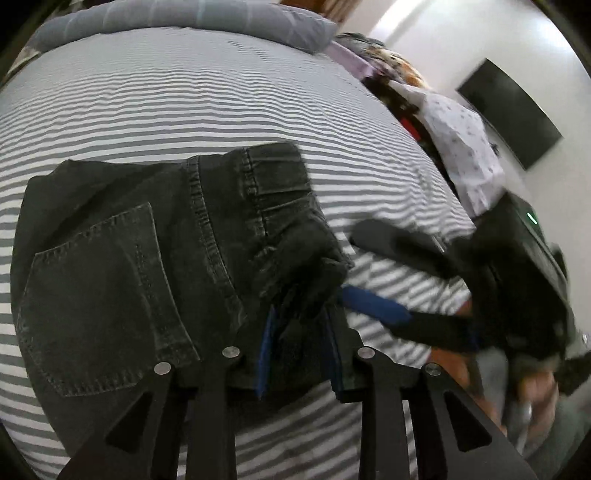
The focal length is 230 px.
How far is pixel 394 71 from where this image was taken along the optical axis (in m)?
1.412

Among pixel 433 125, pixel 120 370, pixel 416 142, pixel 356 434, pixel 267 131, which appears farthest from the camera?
pixel 433 125

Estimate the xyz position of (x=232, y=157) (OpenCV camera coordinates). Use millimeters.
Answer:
(-49, -72, 162)

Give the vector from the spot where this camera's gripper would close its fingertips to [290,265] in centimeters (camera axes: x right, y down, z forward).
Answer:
(-0.3, -2.5, 0.7)

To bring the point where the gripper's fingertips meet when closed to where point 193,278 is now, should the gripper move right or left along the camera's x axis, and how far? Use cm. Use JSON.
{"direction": "left", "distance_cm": 6.6}

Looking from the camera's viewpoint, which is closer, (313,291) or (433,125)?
(313,291)

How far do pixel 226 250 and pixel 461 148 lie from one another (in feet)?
5.531

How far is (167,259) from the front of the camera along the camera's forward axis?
0.440 ft

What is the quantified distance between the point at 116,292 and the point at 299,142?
0.298 meters

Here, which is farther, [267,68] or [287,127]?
[267,68]

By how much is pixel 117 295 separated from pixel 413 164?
2.158 feet

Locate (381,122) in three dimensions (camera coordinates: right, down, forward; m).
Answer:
(0.269, -0.403, 0.601)

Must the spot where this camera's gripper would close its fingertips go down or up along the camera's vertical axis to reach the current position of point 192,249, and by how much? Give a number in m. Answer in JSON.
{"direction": "up", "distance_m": 0.035}

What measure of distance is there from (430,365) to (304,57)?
103.1cm

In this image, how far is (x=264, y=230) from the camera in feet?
0.487

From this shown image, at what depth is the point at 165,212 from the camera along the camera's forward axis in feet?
0.470

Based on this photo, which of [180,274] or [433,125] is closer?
[180,274]

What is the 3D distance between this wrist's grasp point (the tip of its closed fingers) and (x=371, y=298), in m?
0.063

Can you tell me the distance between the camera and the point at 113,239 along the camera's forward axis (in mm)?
125

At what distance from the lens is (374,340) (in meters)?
0.223

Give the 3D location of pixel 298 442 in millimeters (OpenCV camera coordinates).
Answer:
(2, 165, 143)

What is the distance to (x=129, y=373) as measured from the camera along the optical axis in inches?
4.03

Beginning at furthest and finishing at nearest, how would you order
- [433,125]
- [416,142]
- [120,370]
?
1. [433,125]
2. [416,142]
3. [120,370]

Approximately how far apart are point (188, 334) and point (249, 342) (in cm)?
6.8

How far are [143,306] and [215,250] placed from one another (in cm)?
6.2

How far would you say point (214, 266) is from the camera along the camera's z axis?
0.461 feet

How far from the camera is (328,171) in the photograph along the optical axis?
0.309 metres
